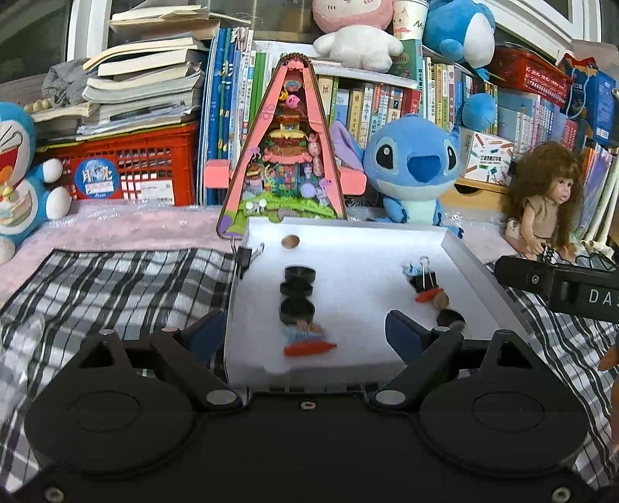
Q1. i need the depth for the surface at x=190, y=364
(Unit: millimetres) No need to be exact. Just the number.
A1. 71

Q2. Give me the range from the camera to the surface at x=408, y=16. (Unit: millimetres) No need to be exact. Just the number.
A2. 398

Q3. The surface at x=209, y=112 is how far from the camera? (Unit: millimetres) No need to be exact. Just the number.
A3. 398

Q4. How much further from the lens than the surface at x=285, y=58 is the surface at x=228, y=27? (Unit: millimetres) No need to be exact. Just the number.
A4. 102

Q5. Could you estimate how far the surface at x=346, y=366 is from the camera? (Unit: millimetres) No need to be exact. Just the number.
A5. 196

